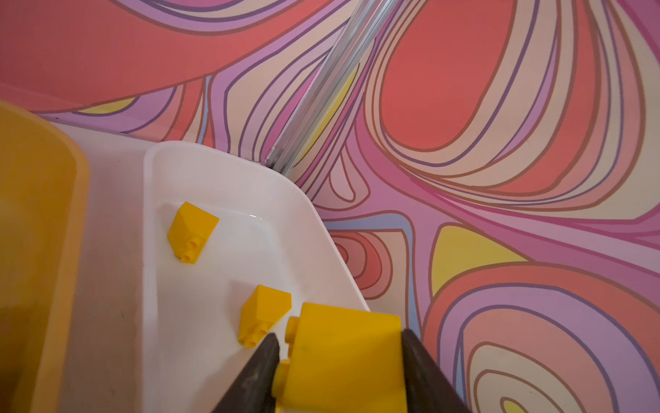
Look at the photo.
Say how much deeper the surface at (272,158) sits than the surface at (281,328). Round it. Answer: About 10 in
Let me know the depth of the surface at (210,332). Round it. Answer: About 7 in
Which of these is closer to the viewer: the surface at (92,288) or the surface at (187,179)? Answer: The surface at (92,288)
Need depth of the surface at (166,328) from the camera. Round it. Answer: About 7 in
